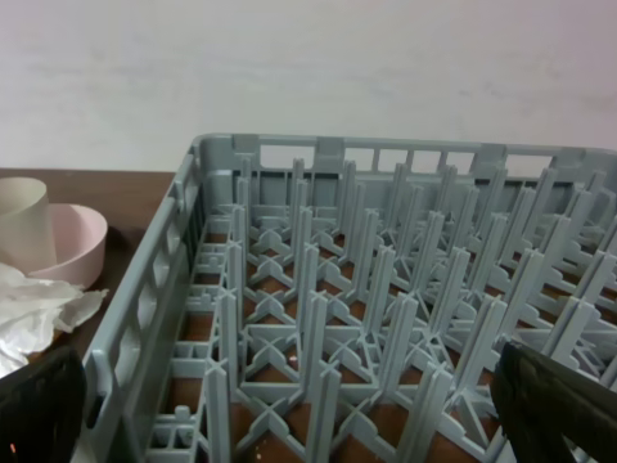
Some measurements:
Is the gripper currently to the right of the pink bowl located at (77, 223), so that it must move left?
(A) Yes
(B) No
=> (A)
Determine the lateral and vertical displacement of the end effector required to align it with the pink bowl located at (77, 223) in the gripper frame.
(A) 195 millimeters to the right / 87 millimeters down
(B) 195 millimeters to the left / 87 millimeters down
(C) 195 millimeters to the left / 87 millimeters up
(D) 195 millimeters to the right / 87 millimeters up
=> (B)
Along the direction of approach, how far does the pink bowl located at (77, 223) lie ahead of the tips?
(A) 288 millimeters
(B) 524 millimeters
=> (A)
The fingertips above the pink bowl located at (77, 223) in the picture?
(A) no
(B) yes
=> (A)
